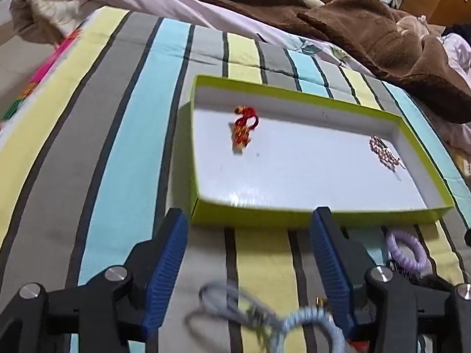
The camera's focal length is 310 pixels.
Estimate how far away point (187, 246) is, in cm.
19.6
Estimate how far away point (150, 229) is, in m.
0.195
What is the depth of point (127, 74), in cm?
31.1
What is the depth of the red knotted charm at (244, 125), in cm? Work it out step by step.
Physical size ≈ 4.8 cm
Edges: (239, 153), (248, 106)
Size in the image = √((248 − 239)² + (153 − 106)²) = 48 px
Distance from the camera = focal length × physical size / size in the image = 310 × 4.8 / 48 = 31.0 cm
